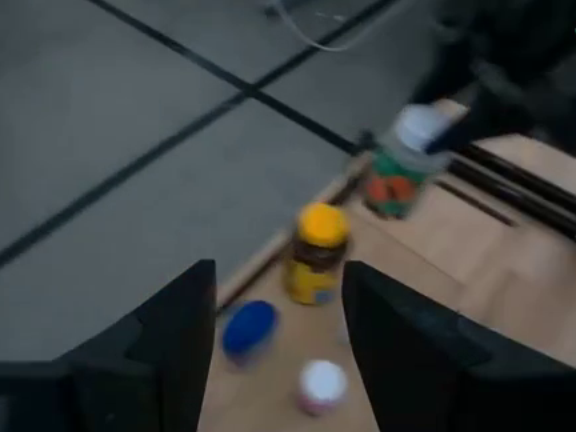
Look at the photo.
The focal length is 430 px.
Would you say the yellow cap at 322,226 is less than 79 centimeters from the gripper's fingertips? yep
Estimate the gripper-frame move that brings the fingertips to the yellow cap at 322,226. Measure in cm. Go 6.8 centimeters to the right, 11.7 centimeters down and 32.7 centimeters forward.
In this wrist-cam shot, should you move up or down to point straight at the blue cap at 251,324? Down in the wrist-cam view.
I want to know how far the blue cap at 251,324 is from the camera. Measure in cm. About 43.3 centimeters.
